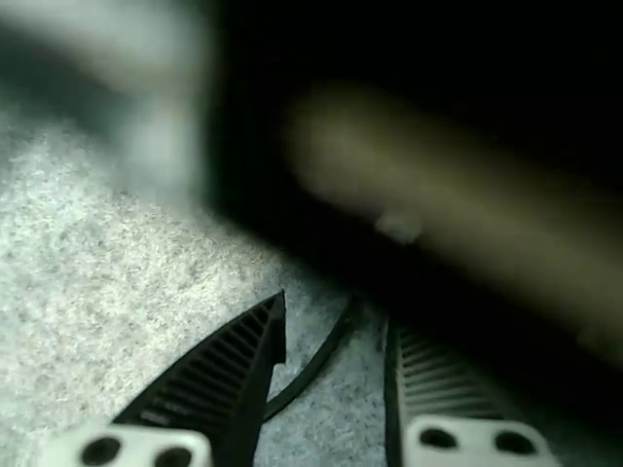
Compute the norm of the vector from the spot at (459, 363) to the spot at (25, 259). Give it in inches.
approx. 5.1 inches

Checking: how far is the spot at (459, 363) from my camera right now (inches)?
approx. 3.6 inches

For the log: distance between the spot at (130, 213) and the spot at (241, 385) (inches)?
approx. 2.6 inches

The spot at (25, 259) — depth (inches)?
approx. 5.4 inches

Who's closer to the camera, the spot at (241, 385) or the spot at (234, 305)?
the spot at (241, 385)

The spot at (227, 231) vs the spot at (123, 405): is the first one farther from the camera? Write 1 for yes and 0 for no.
0

